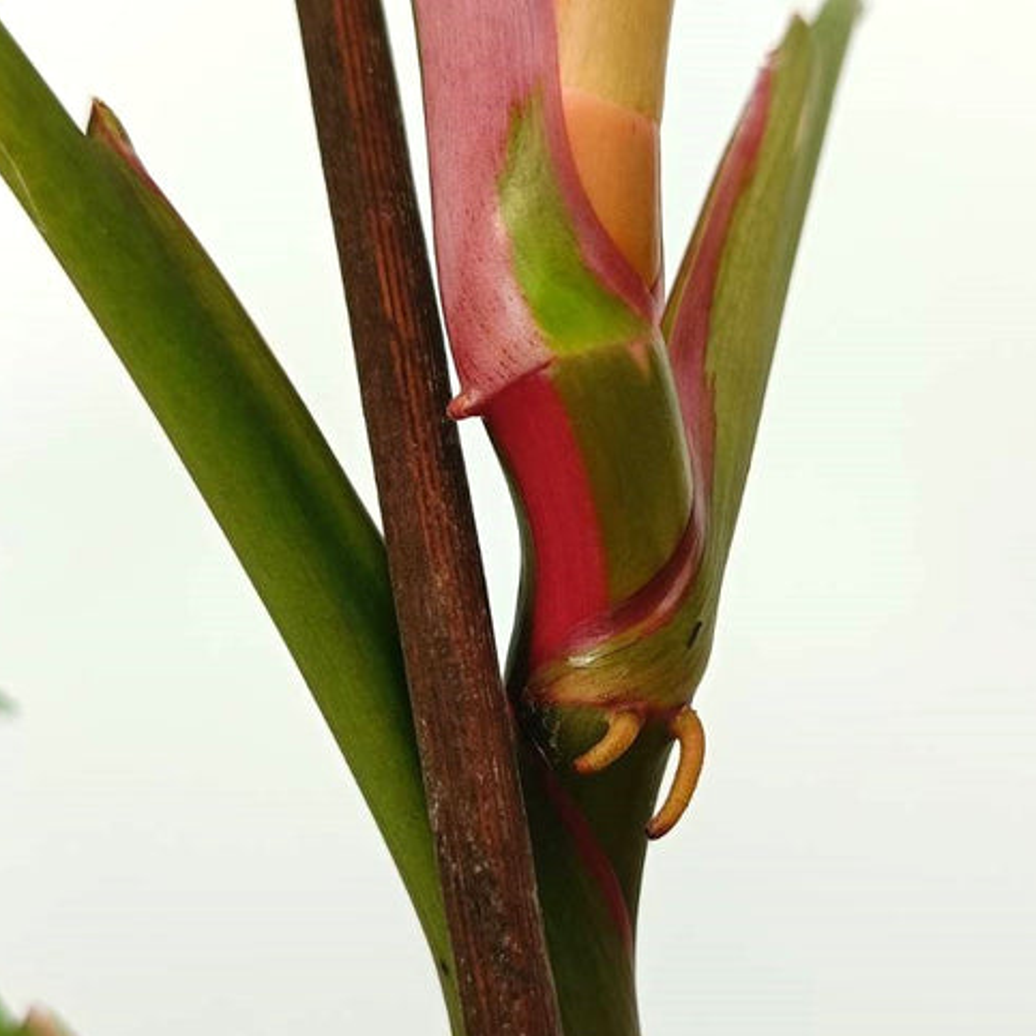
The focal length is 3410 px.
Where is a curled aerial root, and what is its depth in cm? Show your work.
Position in the image: (683, 771)
Edge pixels: (666, 835), (691, 711)
Size in the image = sqrt((691 - 666)^2 + (835 - 711)^2) = 126 px
True size ≈ 1.0 cm
Distance = focal length * true size / size in the image = 3410 * 1.0 / 126 = 27.1 cm
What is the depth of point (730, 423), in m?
0.29
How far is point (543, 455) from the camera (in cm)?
27.1
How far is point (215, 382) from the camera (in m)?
0.28
